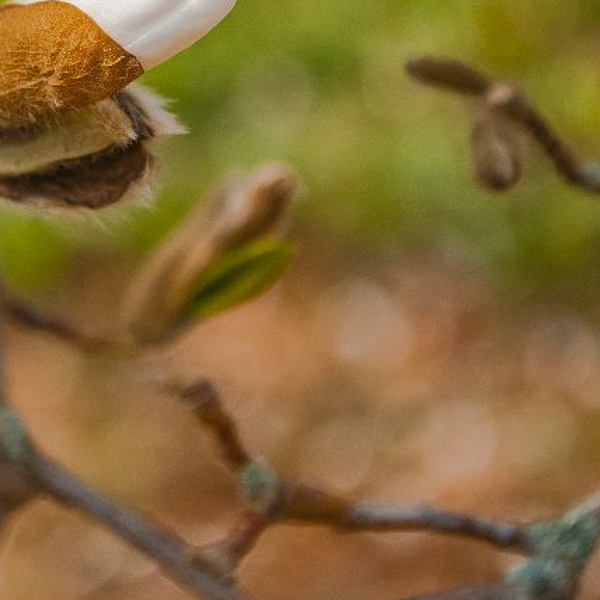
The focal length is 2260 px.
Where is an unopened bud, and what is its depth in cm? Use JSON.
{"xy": [60, 41], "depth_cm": 24.7}
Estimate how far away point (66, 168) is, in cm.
26.1
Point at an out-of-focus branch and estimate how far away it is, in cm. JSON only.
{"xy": [311, 499], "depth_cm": 31.6}
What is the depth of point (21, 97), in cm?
25.0
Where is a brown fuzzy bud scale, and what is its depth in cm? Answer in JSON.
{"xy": [62, 160], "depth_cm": 25.8}
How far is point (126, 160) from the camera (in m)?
0.261
